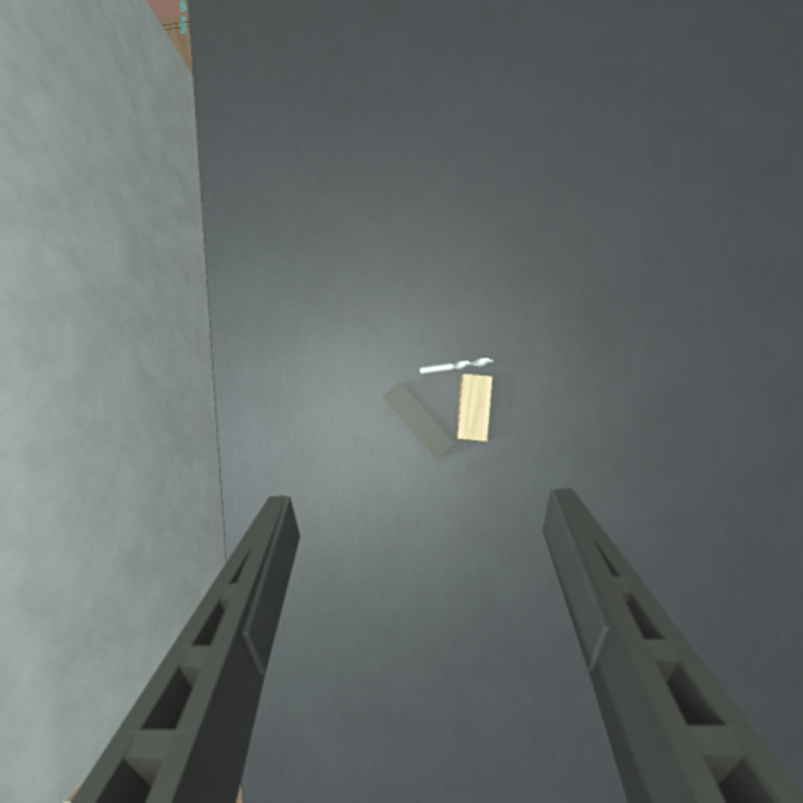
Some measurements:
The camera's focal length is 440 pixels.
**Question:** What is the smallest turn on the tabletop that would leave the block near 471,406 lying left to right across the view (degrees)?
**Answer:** Roughly 84 degrees.

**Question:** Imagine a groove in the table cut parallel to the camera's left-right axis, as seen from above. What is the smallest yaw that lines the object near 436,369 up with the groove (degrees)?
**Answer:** Roughly 8 degrees.

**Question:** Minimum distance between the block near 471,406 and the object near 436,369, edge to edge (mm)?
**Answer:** Roughly 6 millimetres.

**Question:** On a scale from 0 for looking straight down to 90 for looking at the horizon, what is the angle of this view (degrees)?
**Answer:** Roughly 5 degrees.

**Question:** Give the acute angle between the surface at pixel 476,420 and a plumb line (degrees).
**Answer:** Roughly 90 degrees.

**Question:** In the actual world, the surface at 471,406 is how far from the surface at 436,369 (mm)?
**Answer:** Roughly 44 millimetres.

